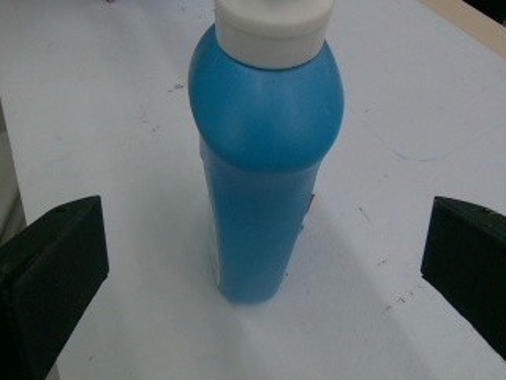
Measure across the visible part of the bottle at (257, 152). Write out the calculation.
Actual size: about 4.0 cm
Edges: (201, 152), (326, 152)
Apparent size = 326 - 201 = 125 px
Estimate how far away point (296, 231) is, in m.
0.16
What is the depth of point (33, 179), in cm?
28.4
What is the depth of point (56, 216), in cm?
8.3
